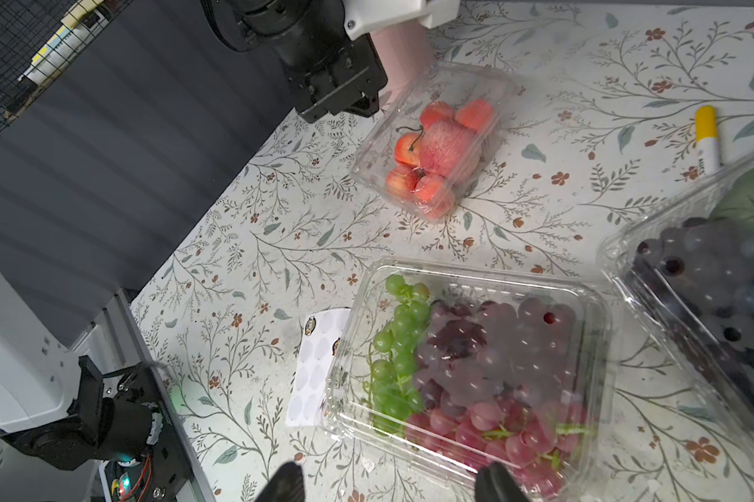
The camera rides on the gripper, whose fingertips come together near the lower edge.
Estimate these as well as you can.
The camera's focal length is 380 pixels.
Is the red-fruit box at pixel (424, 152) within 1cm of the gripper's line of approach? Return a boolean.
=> False
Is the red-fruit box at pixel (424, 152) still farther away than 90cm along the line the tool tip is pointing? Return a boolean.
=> False
